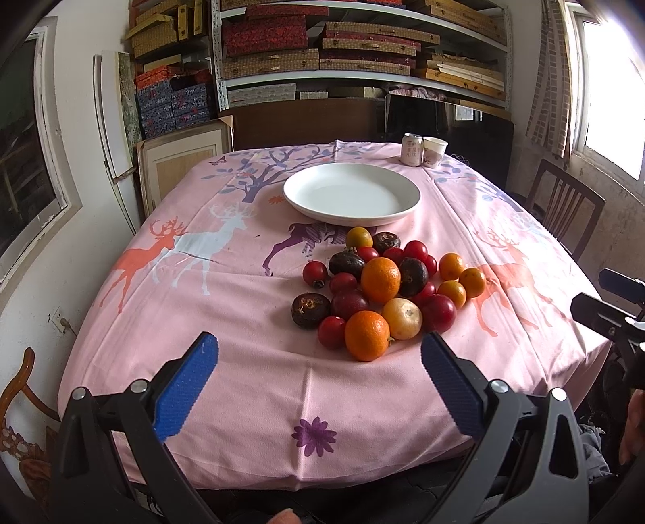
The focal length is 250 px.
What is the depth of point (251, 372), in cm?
20.7
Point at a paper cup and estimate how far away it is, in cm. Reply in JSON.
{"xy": [433, 146], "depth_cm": 59.2}
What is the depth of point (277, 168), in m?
0.625
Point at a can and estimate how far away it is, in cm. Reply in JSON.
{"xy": [413, 142], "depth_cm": 60.1}
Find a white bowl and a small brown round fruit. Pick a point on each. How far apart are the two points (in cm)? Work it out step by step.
White bowl: pixel (332, 193), depth ~ 48.3 cm
Small brown round fruit: pixel (310, 308), depth ~ 24.8 cm
Offset across the image ~ 19.1 cm
Depth offset = 48.3 - 24.8 = 23.5 cm
Straight-line distance = sqrt(offset across the image**2 + depth offset**2) = sqrt(19.1**2 + 23.5**2) = 30.3 cm
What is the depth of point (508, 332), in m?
0.216
